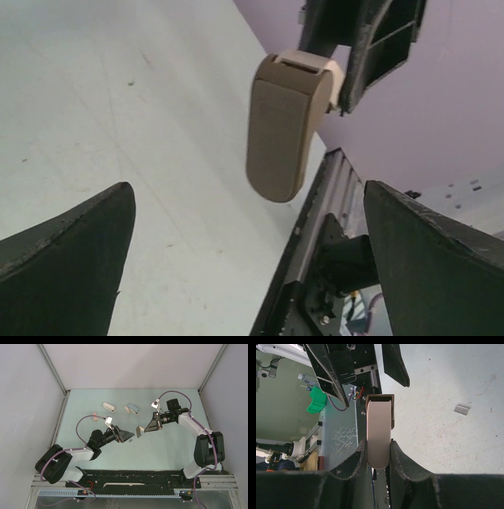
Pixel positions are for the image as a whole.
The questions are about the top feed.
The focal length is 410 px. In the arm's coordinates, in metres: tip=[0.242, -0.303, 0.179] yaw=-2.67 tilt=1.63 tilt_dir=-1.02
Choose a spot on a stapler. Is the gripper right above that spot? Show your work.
Stapler: at (284, 136)
Spot straight below the gripper: (15, 313)
Gap right in the picture ≈ 0.008 m
Gap up in the picture ≈ 0.026 m
Picture right, in the arm's axes = (cos(yaw), sin(yaw)) = (cos(-2.67), sin(-2.67)) = (-0.891, -0.454)
Picture up, in the arm's axes = (-sin(yaw), cos(yaw)) = (0.454, -0.891)
Move = gap right × picture right + gap up × picture up = 0.008 × (-0.891, -0.454) + 0.026 × (0.454, -0.891) = (0.005, -0.027) m
Target = tip + move = (0.242, -0.303) + (0.005, -0.027) = (0.247, -0.330) m
Length of the move = √(0.005² + (-0.027)²) = 0.027 m
Lined up (within 0.02 m)? 0.027 ≥ 0.02, so no
